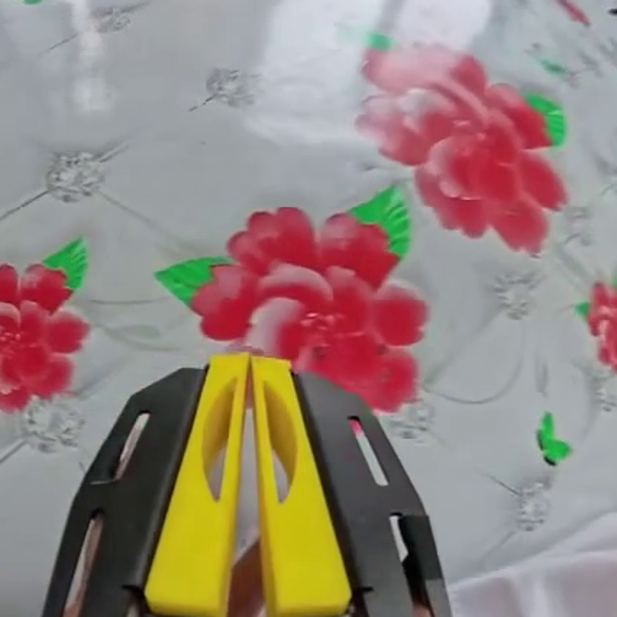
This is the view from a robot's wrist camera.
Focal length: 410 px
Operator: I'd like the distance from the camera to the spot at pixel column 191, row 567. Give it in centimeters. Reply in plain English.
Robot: Looking through the camera, the spot at pixel column 191, row 567 is about 5.8 centimeters away.
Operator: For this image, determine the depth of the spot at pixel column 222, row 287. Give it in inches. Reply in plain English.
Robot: The camera sees the spot at pixel column 222, row 287 at a depth of 8.8 inches.
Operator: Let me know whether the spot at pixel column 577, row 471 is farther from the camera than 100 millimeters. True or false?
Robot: true
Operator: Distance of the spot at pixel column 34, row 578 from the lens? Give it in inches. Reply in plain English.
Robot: The depth of the spot at pixel column 34, row 578 is 5.7 inches.
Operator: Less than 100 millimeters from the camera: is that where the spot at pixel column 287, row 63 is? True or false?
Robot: false
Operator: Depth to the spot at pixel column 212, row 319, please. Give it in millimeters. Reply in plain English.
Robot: Seen from the camera, the spot at pixel column 212, row 319 lies at a depth of 216 millimeters.
